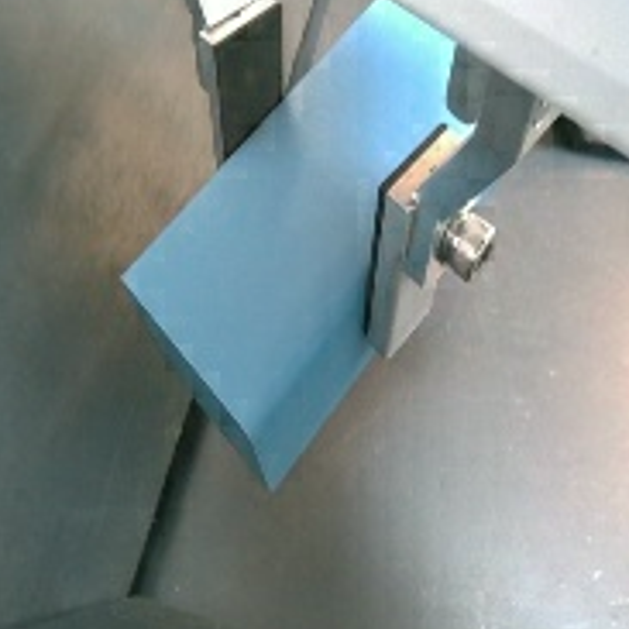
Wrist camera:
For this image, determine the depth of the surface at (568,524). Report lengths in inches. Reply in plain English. Maybe 7.2 inches.
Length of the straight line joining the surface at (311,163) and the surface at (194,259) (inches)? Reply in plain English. Somewhere around 1.4 inches.
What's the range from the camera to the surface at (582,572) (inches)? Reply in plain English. 6.9 inches from the camera.
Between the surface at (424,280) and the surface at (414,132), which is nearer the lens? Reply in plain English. It looks like the surface at (424,280) is nearer.
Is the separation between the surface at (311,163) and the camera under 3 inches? no
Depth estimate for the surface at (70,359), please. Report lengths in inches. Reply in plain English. It's 6.5 inches away.
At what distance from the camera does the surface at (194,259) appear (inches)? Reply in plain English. That's 5.1 inches.
